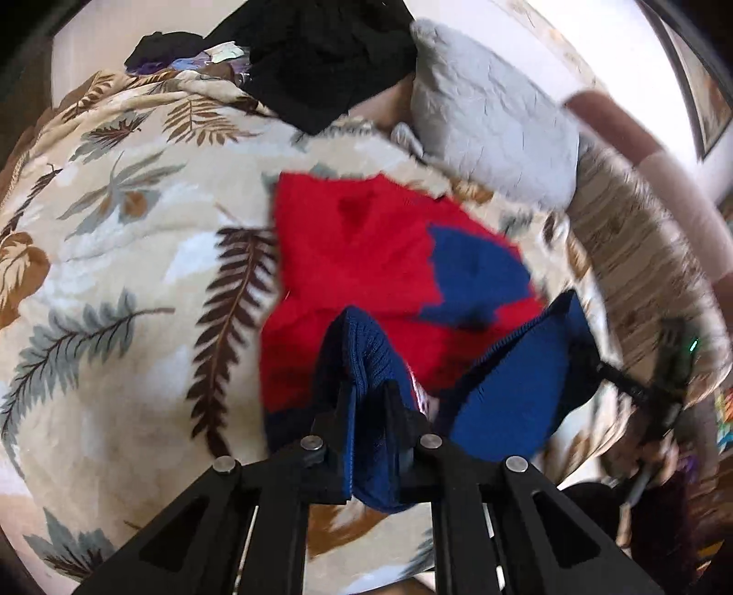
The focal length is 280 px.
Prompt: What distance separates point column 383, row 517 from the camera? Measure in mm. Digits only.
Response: 179

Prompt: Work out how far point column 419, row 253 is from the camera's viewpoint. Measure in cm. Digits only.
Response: 29.5

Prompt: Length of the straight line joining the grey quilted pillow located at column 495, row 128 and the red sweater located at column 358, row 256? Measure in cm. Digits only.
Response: 46.3

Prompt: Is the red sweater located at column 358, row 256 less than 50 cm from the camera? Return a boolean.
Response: true

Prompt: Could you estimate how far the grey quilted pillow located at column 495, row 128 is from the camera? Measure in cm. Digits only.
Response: 43.8

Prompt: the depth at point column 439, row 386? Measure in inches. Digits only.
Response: 9.9

